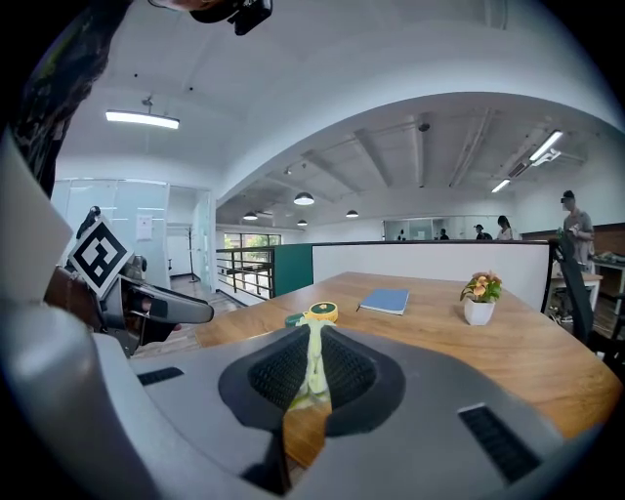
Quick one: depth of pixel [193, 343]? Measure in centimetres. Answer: about 120.8 centimetres
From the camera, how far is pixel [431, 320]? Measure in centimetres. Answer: about 34.0 centimetres
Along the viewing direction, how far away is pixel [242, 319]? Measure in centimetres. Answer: about 39.2 centimetres
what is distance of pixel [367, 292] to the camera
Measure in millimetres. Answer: about 630 millimetres
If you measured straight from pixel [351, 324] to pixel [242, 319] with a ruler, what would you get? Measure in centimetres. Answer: about 31.3 centimetres
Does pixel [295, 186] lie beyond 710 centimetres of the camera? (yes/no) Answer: no
